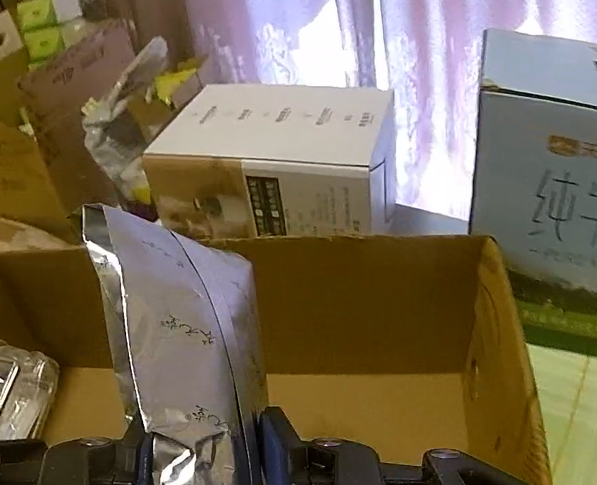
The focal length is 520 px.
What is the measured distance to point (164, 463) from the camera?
103 mm

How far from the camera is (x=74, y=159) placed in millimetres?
1014

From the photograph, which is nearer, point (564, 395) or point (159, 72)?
point (564, 395)

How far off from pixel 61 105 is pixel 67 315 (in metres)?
0.76

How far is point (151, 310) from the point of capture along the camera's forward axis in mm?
116

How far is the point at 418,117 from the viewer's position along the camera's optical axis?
137.2cm

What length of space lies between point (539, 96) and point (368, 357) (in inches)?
8.05

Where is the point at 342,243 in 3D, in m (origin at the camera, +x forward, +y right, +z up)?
(0.302, 0.025, 0.000)

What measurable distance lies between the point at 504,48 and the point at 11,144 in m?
0.96

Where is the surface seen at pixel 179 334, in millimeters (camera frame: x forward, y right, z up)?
(118, -27, -21)

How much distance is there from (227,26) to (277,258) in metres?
1.29

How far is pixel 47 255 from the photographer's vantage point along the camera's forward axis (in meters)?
0.32

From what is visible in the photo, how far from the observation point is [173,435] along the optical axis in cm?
10.7

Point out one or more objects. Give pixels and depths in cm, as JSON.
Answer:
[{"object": "silver foil pouch", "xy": [183, 326], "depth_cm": 11.9}]

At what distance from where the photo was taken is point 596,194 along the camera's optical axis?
0.29m

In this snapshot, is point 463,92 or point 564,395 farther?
point 463,92

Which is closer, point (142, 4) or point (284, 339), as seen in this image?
point (284, 339)

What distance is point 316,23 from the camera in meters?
1.32
